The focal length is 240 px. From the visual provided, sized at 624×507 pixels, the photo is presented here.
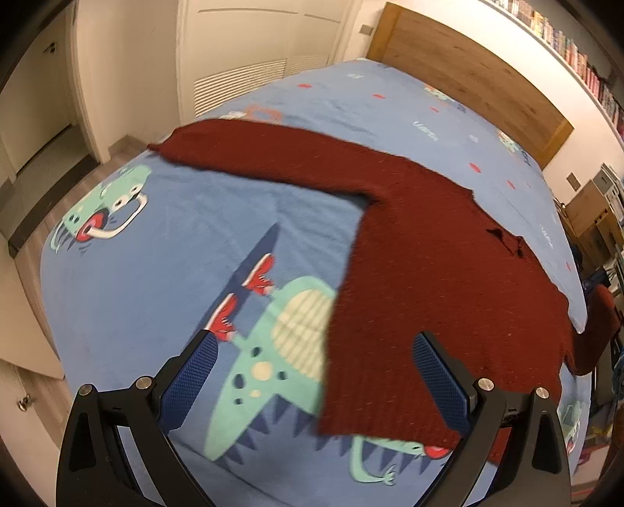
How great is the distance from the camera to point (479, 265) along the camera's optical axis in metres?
0.30

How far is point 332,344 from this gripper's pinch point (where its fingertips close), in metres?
0.10

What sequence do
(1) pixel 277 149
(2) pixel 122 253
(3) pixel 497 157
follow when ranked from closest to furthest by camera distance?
(2) pixel 122 253, (1) pixel 277 149, (3) pixel 497 157

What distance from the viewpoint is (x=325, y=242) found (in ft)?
0.93

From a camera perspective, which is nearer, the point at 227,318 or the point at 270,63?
the point at 227,318

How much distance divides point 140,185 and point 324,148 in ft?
1.00

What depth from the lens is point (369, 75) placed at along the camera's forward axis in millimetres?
763

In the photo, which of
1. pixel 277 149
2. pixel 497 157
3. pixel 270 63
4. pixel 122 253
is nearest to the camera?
pixel 122 253

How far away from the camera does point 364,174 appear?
0.34 m

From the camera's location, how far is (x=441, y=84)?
3.600 ft

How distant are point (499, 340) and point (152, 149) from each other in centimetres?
63.6

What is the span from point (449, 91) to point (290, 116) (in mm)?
1450

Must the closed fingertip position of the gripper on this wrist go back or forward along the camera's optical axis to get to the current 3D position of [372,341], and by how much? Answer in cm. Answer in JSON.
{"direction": "forward", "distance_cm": 9.6}

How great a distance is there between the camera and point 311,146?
36.1 centimetres

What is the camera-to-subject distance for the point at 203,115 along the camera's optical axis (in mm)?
405

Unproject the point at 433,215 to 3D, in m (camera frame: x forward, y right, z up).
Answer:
(0.330, 0.181, 0.074)

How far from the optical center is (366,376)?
20.9 cm

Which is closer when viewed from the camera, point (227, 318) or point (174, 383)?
point (174, 383)

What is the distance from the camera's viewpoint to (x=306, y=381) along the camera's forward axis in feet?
0.68

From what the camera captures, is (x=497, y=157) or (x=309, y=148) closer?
(x=309, y=148)

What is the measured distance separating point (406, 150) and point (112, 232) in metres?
0.55

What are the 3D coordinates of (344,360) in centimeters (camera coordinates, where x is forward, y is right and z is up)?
(21.4, 2.8, -9.2)

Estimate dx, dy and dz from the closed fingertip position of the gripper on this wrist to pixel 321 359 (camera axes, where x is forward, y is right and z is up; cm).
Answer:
(9.0, 0.7, -5.9)

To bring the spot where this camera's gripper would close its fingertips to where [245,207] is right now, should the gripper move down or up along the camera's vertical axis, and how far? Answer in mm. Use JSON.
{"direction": "up", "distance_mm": 108}

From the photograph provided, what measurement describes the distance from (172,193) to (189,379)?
11.72 inches

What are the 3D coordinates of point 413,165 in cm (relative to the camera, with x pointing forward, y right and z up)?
(38.7, 18.2, 18.0)

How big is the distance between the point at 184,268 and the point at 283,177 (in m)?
0.18
